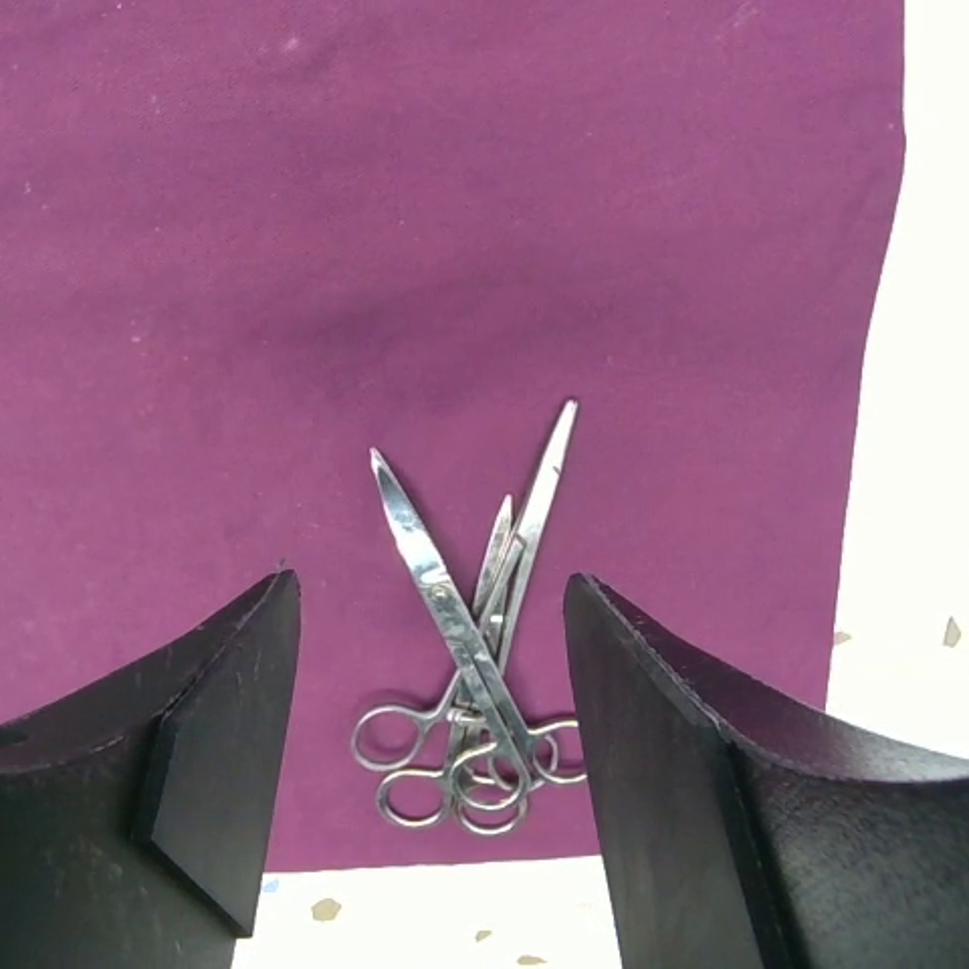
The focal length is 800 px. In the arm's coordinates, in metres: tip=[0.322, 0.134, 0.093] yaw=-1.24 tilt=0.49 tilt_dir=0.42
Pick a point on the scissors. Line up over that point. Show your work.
Scissors: pixel (477, 707)
Going straight down, the gripper lands at: (447, 449)
Error right in the image ≈ 0.010 m
Error up in the image ≈ -0.093 m
Image right, in the arm's axes = (cos(yaw), sin(yaw)) = (cos(-1.24), sin(-1.24)) = (0.325, -0.946)
Image up, in the arm's axes = (-sin(yaw), cos(yaw)) = (0.946, 0.325)
Move = error right × image right + error up × image up = 0.010 × (0.325, -0.946) + (-0.093) × (0.946, 0.325) = (-0.085, -0.040) m
New position = tip + move = (0.322, 0.134) + (-0.085, -0.040) = (0.237, 0.094) m
Length of the move = √((-0.085)² + (-0.040)²) = 0.094 m
Lined up before the move (within 0.02 m)? 0.094 ≥ 0.02, so no
